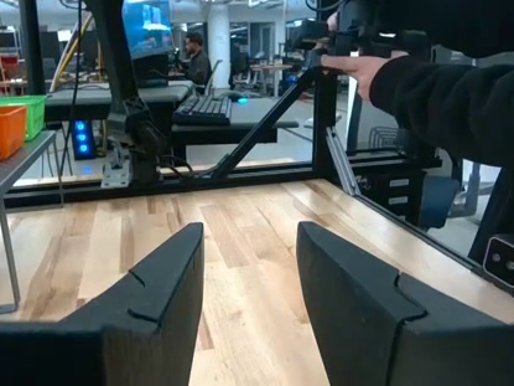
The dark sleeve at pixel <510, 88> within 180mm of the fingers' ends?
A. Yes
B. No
B
